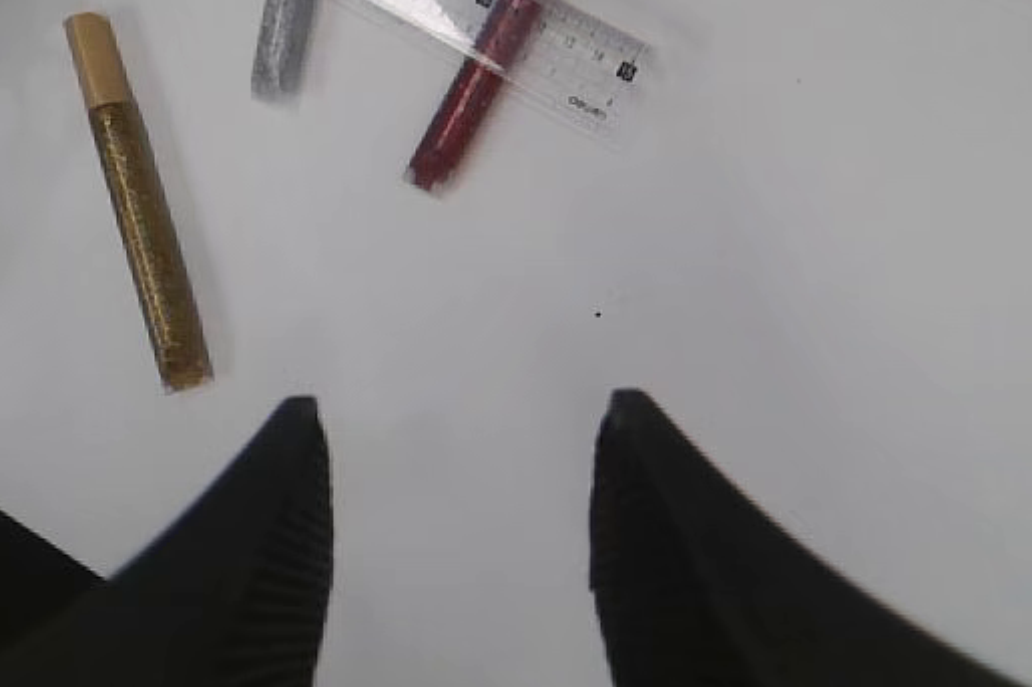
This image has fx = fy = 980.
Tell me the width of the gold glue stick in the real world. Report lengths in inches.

Approximately 0.6in.

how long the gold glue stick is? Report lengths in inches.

Approximately 5.1in.

